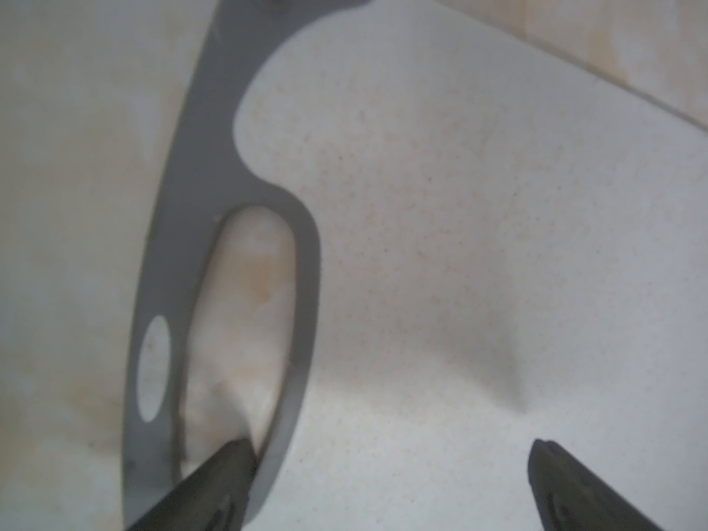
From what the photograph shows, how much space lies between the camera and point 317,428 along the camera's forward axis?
3.70 inches

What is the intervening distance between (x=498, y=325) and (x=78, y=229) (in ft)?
0.377

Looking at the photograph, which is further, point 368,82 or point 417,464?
point 417,464

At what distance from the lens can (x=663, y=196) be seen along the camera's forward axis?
0.088 m

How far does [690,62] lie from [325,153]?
0.109 meters

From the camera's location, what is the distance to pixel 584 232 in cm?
8.8

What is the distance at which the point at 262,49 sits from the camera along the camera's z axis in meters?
0.071

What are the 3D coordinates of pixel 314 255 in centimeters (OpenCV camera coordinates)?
(-1.0, -0.2, 8.2)

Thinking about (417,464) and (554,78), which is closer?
(554,78)

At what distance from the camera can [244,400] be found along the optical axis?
0.090 m

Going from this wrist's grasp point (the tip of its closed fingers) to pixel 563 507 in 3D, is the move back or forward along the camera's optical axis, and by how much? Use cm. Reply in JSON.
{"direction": "back", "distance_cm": 2.1}

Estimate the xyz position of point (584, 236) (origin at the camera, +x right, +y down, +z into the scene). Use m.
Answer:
(0.074, -0.008, 0.088)

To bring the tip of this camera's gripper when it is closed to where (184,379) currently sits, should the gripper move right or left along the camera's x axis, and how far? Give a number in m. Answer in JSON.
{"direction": "left", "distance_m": 0.056}

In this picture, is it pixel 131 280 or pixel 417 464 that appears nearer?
pixel 131 280

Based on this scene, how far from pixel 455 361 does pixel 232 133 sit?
8.7 centimetres

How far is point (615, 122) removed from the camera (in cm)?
8.1

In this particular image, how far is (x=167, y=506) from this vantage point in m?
0.069

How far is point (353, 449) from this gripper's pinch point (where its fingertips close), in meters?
0.010

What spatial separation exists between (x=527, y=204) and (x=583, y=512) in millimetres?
75

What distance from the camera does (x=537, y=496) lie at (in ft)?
0.279

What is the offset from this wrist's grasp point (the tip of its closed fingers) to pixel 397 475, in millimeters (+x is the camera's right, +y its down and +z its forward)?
(6, 15, 8)

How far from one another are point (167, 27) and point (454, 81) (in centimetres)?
6.6

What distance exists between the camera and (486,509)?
0.356ft

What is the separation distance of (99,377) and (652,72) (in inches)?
6.78

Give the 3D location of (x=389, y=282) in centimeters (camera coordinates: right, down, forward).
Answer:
(1.1, 0.5, 8.6)
